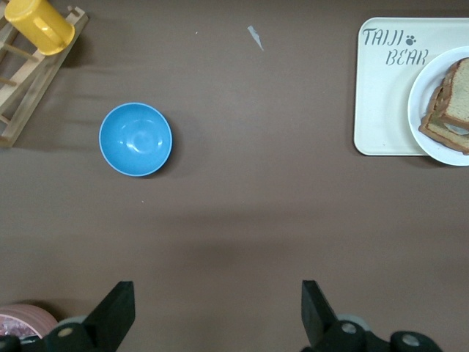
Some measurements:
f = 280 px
Ignore everything else; how wide is the round blue bowl at pixel <135, 137>? Measure in inches. A rough figure will do. Tell me briefly.
Answer: About 5 in across.
the depth at the tray at pixel <396, 45>? Measure in inches. A rough figure will do. Tell me briefly.
Answer: 22 in.
Find the distance between the round blue bowl at pixel <135, 137> and the camera. Measure in inches. A rough figure will do. Tell me briefly.
Answer: About 22 in.
